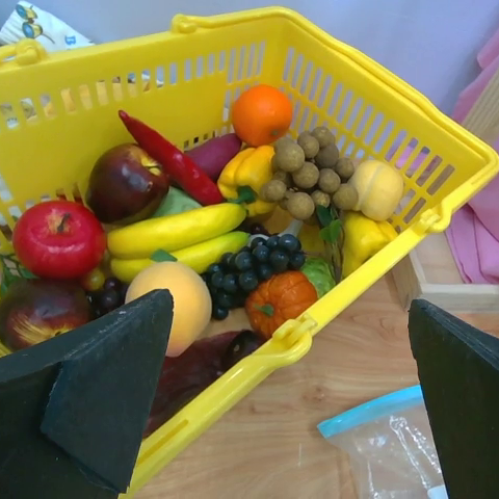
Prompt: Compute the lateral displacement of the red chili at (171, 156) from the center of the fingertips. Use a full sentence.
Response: Taken left-right from the claw, the red chili at (171, 156) is located 13.2 centimetres left.

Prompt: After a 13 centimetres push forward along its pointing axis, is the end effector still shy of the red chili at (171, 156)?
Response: yes

